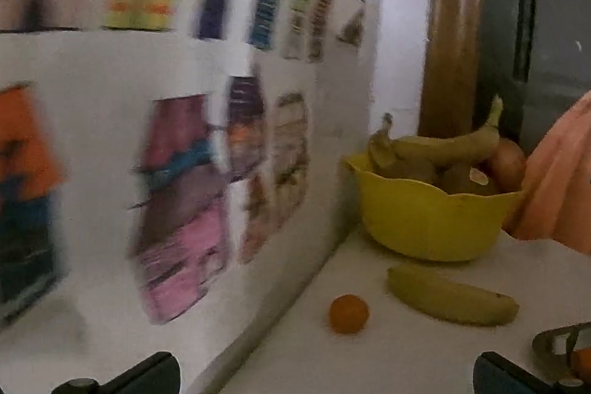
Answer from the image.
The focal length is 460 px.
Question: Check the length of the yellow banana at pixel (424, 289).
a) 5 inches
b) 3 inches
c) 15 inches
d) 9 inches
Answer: a

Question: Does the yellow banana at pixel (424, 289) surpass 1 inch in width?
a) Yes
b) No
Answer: a

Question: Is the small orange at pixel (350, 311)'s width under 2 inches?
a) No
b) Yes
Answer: b

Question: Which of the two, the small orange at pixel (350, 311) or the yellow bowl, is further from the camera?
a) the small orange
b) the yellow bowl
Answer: b

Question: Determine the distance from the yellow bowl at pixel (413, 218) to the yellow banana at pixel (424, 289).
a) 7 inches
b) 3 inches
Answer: b

